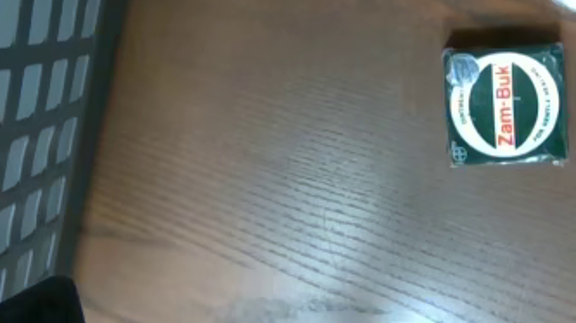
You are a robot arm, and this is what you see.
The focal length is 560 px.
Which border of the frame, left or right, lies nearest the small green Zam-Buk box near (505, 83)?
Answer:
right
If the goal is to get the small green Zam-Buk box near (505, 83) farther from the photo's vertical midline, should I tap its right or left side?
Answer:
left
